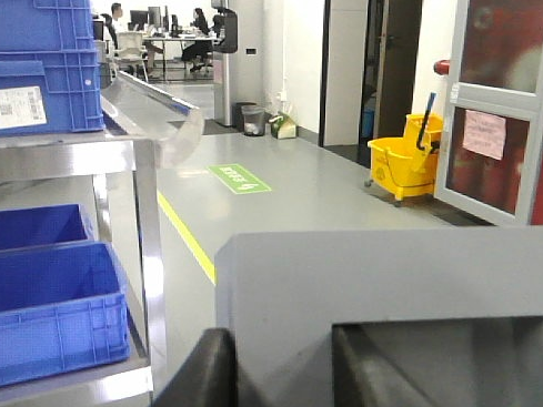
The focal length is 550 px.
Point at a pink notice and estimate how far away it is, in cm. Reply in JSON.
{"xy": [484, 133], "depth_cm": 287.6}
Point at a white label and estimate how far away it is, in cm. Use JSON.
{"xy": [16, 107], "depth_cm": 107.8}
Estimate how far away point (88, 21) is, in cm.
103.5
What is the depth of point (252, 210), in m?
3.372
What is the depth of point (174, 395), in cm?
8.8
